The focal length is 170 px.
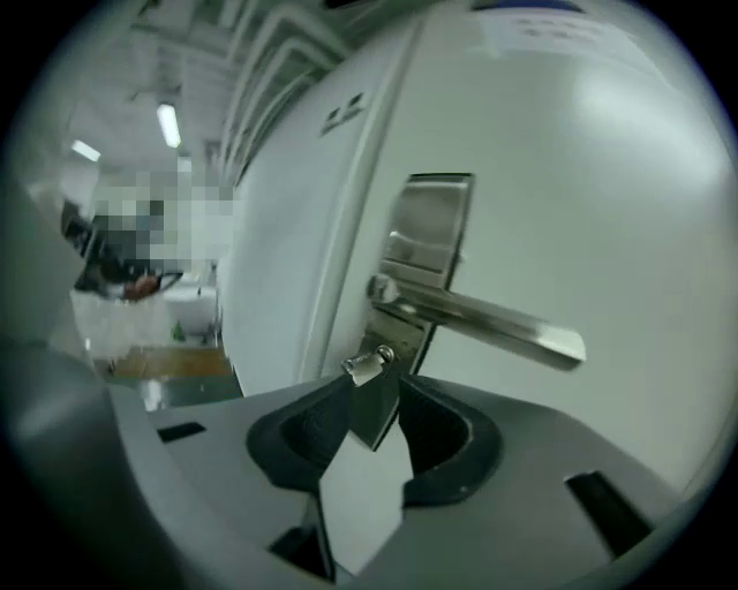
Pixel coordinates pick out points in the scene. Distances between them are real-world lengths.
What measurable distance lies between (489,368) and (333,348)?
20.6 centimetres

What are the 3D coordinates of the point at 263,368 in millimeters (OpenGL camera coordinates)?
(-431, -310, -606)

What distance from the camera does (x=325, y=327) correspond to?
33.1 cm

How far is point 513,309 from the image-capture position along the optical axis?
0.128 metres

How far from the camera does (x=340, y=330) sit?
0.251 metres

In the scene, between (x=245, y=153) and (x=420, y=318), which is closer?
(x=420, y=318)

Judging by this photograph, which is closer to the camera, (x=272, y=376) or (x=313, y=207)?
(x=313, y=207)

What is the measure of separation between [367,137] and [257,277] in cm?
72.1

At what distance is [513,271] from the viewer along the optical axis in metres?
0.129

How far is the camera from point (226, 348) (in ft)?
4.493

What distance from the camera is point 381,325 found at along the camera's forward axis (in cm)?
19.7

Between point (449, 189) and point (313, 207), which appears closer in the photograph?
point (449, 189)

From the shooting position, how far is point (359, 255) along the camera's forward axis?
240 mm

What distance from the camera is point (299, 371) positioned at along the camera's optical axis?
37.8 cm

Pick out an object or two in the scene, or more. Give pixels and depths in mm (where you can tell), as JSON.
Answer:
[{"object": "door handle", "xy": [486, 315], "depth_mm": 143}, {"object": "key", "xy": [369, 364]}]

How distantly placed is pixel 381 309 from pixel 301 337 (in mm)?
300

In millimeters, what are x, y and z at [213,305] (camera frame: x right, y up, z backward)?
(-2169, -205, -1940)

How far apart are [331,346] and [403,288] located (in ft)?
0.492
